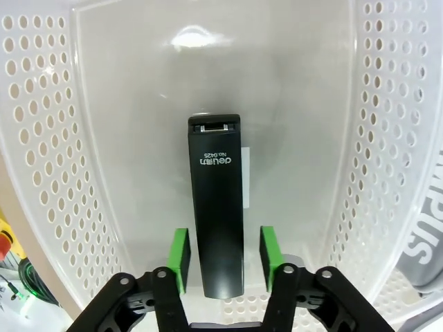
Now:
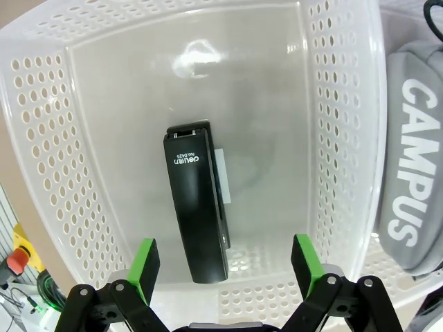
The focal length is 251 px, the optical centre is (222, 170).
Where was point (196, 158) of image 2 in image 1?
[228, 159]
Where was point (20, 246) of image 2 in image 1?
[2, 231]
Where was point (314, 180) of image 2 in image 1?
[340, 189]
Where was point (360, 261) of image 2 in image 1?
[384, 280]
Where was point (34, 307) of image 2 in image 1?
[14, 293]
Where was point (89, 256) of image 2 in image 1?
[84, 261]
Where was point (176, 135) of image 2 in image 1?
[203, 129]
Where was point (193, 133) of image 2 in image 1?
[225, 128]
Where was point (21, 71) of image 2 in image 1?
[14, 31]
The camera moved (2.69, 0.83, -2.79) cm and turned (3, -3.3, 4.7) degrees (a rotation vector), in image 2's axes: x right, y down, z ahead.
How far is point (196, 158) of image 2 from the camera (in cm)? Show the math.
Match in image 1: (228, 159)
Lens distortion: small
Corrected for the turn = (228, 159) rotated by (-3, 3.3, -4.7) degrees = (242, 171)
Disparity in x = 242 - 196 = 46 px
Pixels from centre = 242 - 222 = 20 px
Depth = (focal length * move right - pixels from centre * move ahead) / disparity = (251 * 2.69 - 20 * (-2.79)) / 46 = (675.19 - (-55.8)) / 46 = 730.99 / 46 = 15.9 cm
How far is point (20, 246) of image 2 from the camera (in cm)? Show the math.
Match in image 1: (2, 231)
Lens distortion: too large to triangulate
Depth by eye ≈ 33.3 cm
